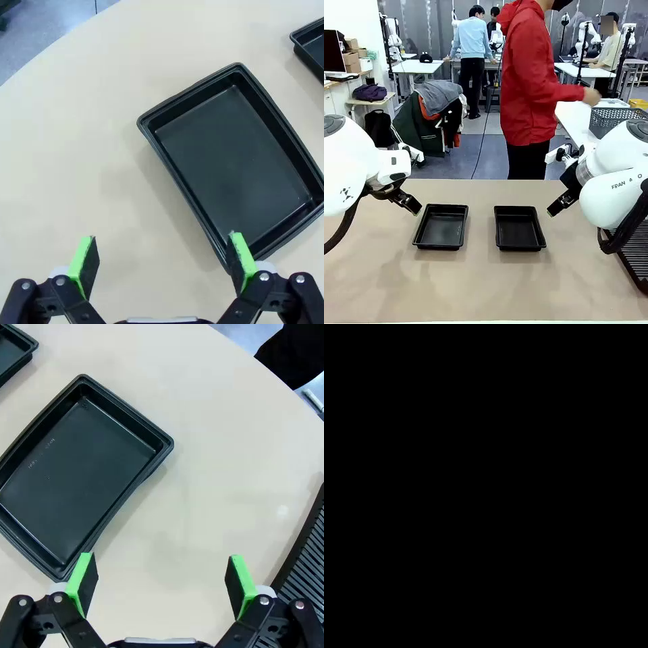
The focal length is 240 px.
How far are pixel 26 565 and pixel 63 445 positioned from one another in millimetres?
142

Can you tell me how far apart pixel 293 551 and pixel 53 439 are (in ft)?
1.09

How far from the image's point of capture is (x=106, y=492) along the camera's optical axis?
257mm

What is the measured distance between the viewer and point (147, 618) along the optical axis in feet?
0.79

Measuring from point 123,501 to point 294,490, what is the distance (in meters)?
0.23

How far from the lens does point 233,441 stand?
29.7 centimetres

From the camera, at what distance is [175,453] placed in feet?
0.92

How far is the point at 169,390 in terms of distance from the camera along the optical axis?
295 millimetres

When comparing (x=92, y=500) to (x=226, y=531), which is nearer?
(x=92, y=500)

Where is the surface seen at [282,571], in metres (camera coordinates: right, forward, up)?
(0.156, 0.271, -0.109)

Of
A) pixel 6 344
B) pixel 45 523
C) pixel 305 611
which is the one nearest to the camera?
pixel 305 611

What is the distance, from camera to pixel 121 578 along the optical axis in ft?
0.80

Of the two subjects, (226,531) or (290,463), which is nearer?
(226,531)

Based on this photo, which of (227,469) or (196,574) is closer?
(196,574)

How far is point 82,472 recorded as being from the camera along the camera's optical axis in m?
0.26

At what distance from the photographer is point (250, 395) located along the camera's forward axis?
0.32m

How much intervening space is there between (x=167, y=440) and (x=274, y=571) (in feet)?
0.70

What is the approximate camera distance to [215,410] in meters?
0.30

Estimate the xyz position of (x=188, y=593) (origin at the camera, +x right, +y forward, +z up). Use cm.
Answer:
(3.0, 25.4, -12.2)

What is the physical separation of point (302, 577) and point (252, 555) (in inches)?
3.09

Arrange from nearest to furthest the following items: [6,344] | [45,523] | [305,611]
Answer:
[305,611] → [45,523] → [6,344]

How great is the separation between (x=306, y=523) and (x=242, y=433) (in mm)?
154

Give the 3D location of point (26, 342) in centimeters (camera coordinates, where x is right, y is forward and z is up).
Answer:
(-18.4, 25.1, 19.8)
